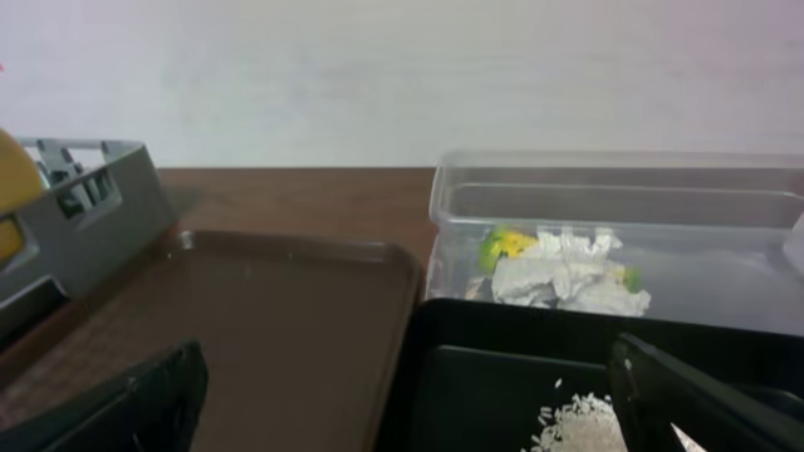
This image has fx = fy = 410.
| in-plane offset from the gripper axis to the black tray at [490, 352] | Right 69 mm; down 145 mm |
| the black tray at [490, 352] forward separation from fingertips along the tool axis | 169 mm |
